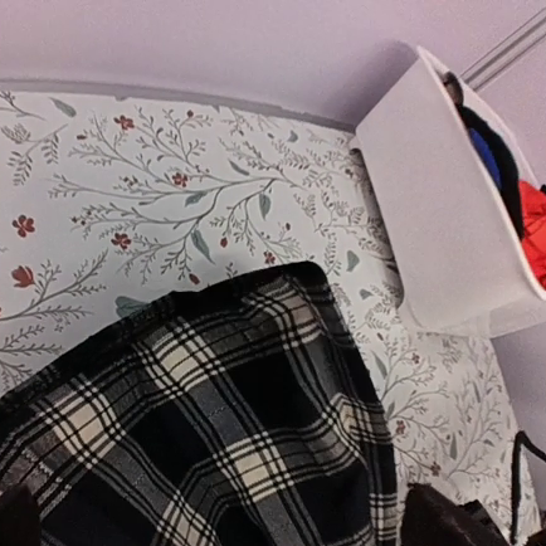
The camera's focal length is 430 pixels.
the plaid garment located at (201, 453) from gripper fingertips (inches) = 6.0
lateral correction for the white rectangular plastic bin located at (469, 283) = right
the white rectangular plastic bin camera depth (inches) = 14.5
